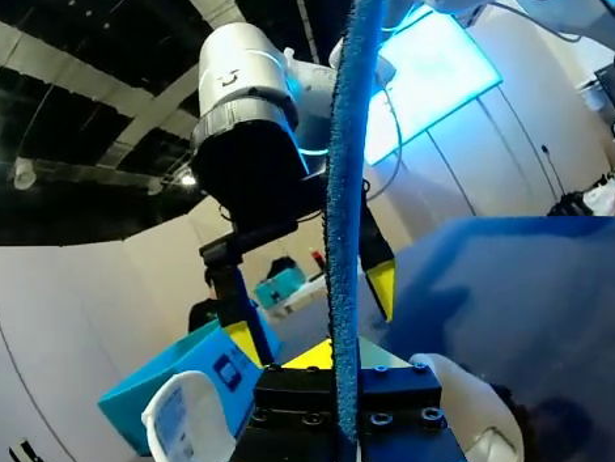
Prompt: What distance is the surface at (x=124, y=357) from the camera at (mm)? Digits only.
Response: 1594

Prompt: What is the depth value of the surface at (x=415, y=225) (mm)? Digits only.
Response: 1982

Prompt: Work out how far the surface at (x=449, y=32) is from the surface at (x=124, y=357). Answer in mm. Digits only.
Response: 3001

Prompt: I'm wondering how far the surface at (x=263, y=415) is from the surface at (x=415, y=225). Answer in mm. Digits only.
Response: 2087

